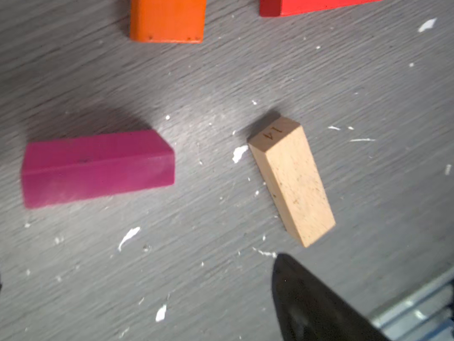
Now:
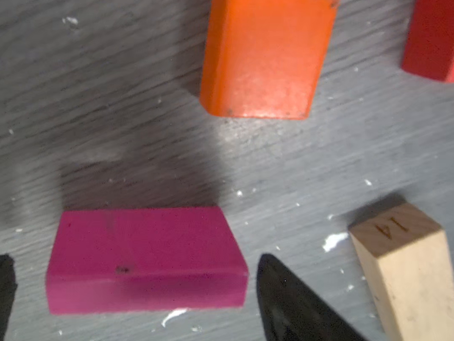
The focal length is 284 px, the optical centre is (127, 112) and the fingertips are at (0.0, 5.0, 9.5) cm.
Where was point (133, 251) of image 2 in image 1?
[89, 151]
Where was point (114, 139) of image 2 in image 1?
[68, 75]
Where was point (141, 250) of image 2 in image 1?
[95, 150]
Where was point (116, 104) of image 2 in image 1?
[68, 45]
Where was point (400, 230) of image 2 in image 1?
[277, 132]
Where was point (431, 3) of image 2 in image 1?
out of view
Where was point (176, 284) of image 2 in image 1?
[125, 171]
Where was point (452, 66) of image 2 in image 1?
[282, 4]
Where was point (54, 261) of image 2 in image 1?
[26, 161]
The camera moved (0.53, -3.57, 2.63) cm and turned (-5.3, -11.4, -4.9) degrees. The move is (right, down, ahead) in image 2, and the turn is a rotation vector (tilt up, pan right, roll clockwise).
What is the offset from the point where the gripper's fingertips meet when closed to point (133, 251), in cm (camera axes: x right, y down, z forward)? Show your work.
In image 1: (89, 151)
Lens distortion: small
With the camera's turn undone = (89, 151) rotated by (5.3, 11.4, 4.9) degrees = (144, 123)
Disparity in y = 123 - 251 = -128 px
Pixels from centre = 123 - 112 = 11 px
Depth = (focal length * move down - pixels from centre * move ahead) / disparity = (284 * (-3.57) - 11 * 2.63) / (-128) = (-1013.88 - 28.93) / (-128) = -1042.81 / (-128) = 8.1 cm
Right of the camera: about 0.2 cm
Down from the camera: about 3.7 cm
Offset = (right, down, depth) - fingertips = (0.2, 3.7, 8.1) - (0.0, 5.0, 9.5) = (0.2, -1.3, -1.4) cm
If I closed now, would that point be between the fingertips? no
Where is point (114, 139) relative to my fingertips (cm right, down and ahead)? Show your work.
In image 1: (68, 75)
Lens distortion: small
With the camera's turn undone = (68, 75) rotated by (5.3, 11.4, 4.9) degrees = (129, 46)
Disparity in y = 46 - 139 = -93 px
Pixels from centre = 46 - 112 = -66 px
Depth = (focal length * move down - pixels from centre * move ahead) / disparity = (284 * (-3.57) - (-66) * 2.63) / (-93) = (-1013.88 - (-173.58)) / (-93) = -840.3 / (-93) = 9.0 cm
Right of the camera = (x - centre x) * depth / focal length = (114 - 127) * 9.0 / 284 = -0.4 cm
Down from the camera = (y - centre y) * depth / focal length = (139 - 112) * 9.0 / 284 = 0.9 cm
Offset = (right, down, depth) - fingertips = (-0.4, 0.9, 9.0) - (0.0, 5.0, 9.5) = (-0.4, -4.1, -0.5) cm
If I closed now, would that point be between the fingertips? no
